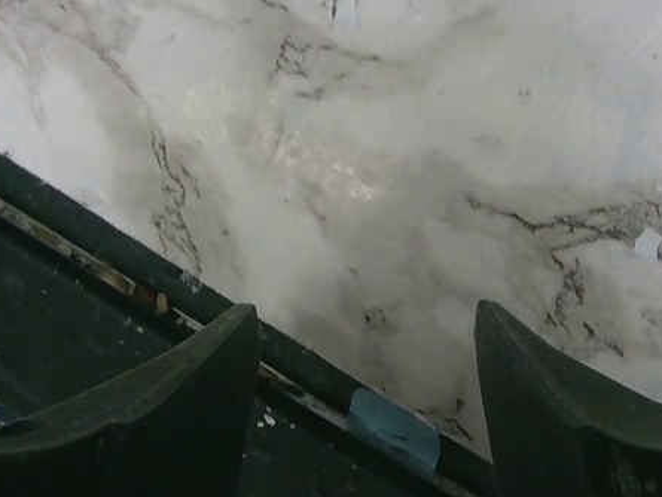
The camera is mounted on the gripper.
Estimate the distance from the camera to the surface at [638, 79]. Answer in a sentence.
I'd say 13 centimeters.

Which is closer to the camera if you compare the surface at [452, 331] and the surface at [594, 103]? Tell me briefly.
The surface at [594, 103], it seems.

Tell me if the surface at [350, 439] is beyond 8.1 centimeters from the camera.
yes

For this image, determine the depth of the surface at [333, 152]. Tell me briefly.
15 centimeters, roughly.

What's the distance between the surface at [333, 152] and the surface at [183, 85]? Answer in a sentence.
The distance is about 5 centimeters.

What's the distance to the surface at [183, 85] from the camera position? Answer in a sentence.
That's 16 centimeters.

Please compute the straight-line distance between the surface at [594, 103] and the surface at [350, 439]. Tell me briefly.
Roughly 12 centimeters in a straight line.

Does the surface at [386, 112] sit beyond the 7 centimeters mark from the camera?
yes

